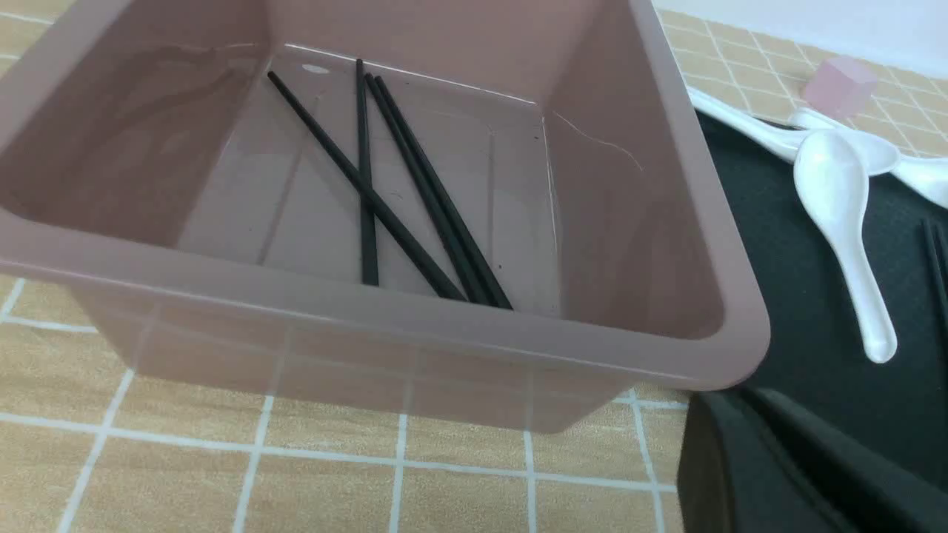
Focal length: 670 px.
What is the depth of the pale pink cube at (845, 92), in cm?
52.5
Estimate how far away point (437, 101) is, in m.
0.397
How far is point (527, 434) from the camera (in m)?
0.253
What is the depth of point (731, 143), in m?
0.453
